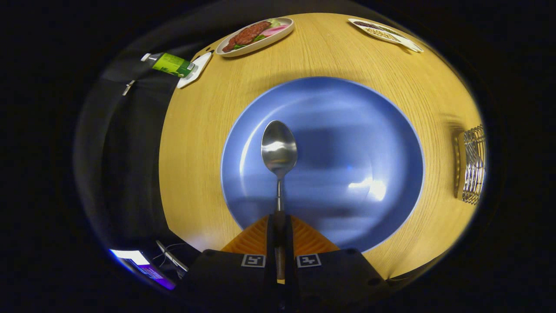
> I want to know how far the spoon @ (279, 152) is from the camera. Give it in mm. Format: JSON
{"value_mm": 139}
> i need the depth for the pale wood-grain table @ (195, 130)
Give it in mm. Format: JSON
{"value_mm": 219}
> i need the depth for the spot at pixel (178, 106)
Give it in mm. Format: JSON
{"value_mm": 272}
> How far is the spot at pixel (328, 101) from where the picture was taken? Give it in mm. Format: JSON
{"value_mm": 126}
